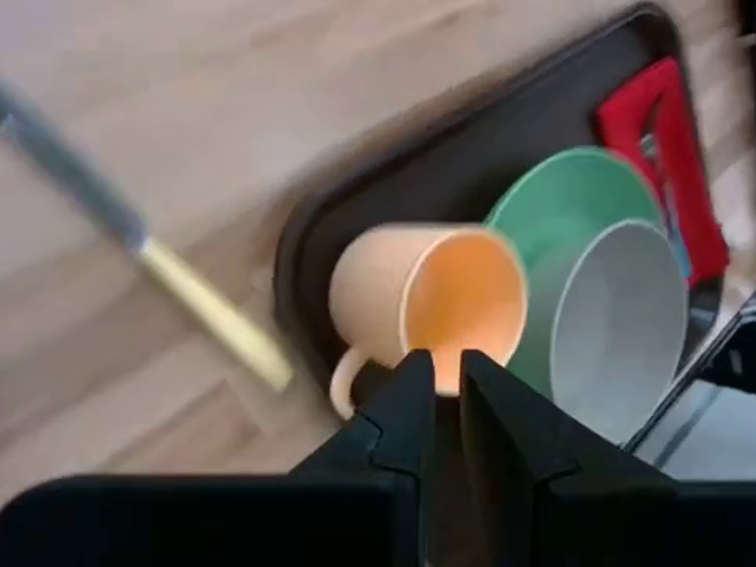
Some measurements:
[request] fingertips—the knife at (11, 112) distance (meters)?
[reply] 0.232 meters.
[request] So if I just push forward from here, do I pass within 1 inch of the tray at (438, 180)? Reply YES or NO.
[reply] YES.
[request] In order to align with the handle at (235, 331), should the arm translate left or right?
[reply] Left.
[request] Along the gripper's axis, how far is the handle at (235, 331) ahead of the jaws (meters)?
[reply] 0.154 meters.
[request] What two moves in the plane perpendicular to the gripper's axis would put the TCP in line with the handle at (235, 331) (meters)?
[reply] Left: 0.102 meters / down: 0.060 meters.
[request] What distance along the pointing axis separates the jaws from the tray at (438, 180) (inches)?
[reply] 10.2 inches.
